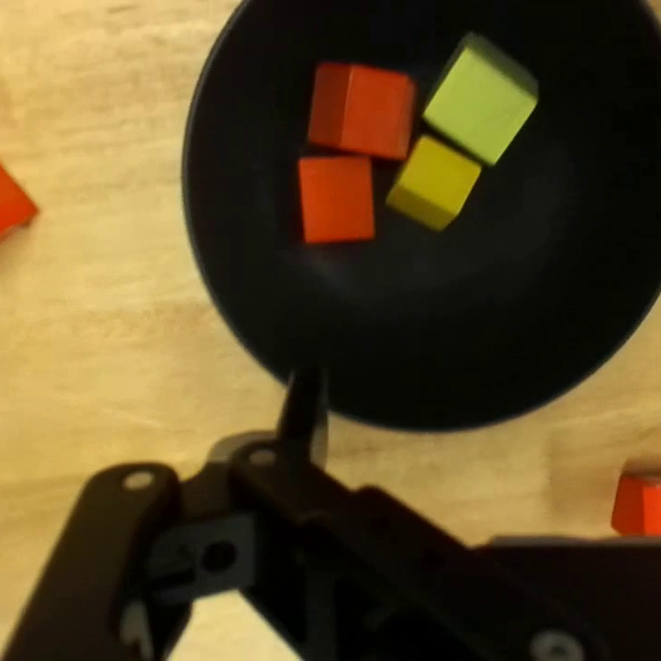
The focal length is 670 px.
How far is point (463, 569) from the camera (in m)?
0.08
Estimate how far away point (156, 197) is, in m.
0.28
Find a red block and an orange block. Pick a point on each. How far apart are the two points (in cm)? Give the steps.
Red block: at (376, 111), depth ≈ 24.0 cm
Orange block: at (337, 198), depth ≈ 26.0 cm
Gap across the image ≈ 3.1 cm
Depth gap = 26.0 − 24.0 = 2.0 cm
Distance = √(gap across the image² + depth gap²) = √(3.1² + 2.0²) = 3.7 cm
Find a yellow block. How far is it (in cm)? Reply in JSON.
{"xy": [442, 174], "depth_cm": 26.0}
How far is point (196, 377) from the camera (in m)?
0.30
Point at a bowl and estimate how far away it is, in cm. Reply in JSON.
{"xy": [529, 304], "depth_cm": 28.3}
